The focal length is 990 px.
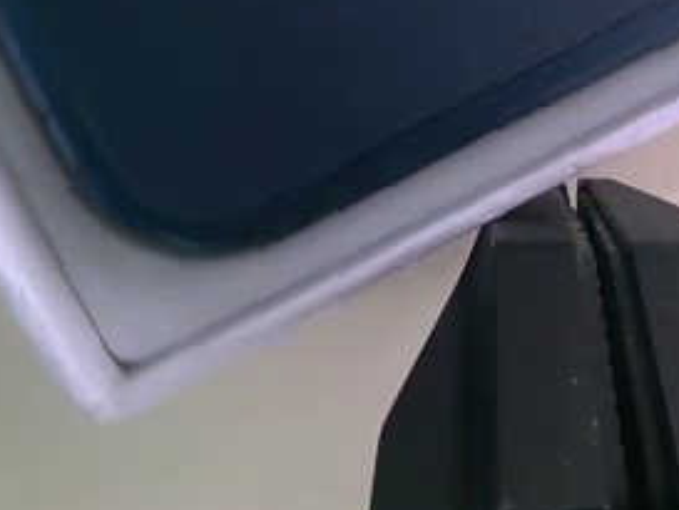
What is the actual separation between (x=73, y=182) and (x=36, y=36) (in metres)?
0.012

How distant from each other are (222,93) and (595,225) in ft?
0.109

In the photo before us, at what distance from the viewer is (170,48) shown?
8.2cm

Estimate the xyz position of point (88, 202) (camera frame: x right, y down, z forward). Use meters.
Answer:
(-0.020, -0.004, 0.084)

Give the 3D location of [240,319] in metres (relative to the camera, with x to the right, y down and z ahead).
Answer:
(-0.008, 0.005, 0.087)

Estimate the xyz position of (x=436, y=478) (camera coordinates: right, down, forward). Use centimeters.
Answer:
(0.6, 1.4, 6.4)

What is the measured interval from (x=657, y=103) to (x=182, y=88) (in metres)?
0.042

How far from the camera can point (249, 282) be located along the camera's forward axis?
87 millimetres

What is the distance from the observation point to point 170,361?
87 mm

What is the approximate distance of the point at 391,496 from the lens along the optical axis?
64 millimetres

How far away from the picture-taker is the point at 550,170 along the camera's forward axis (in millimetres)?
89

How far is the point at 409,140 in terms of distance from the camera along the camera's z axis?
85mm

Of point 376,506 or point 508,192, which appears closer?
point 376,506

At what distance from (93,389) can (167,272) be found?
1.1 cm

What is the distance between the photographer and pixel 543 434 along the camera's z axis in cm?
6.2

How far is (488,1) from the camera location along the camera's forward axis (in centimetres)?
8.4

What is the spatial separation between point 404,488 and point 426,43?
39 millimetres

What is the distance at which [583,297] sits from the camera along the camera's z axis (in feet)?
0.247
